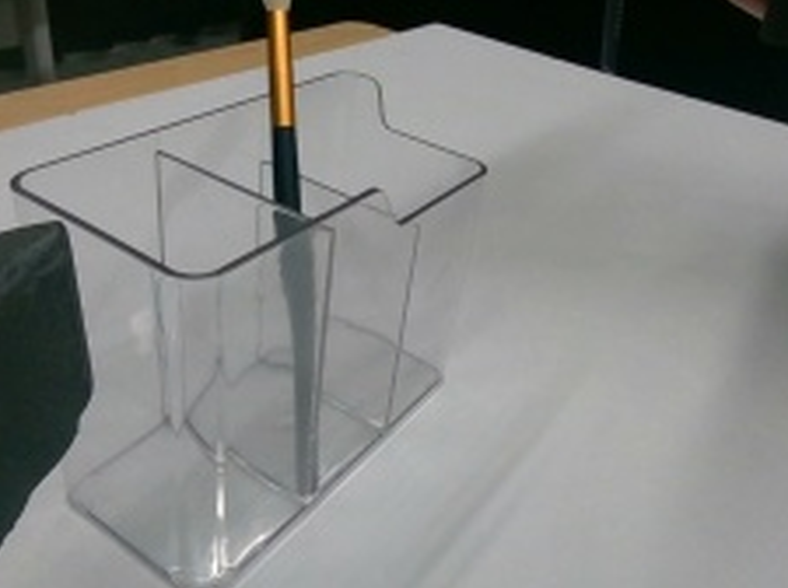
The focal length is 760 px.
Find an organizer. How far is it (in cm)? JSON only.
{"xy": [271, 313], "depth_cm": 16.5}
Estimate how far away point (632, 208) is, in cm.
44.1
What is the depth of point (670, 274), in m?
0.38
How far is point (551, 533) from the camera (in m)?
0.23
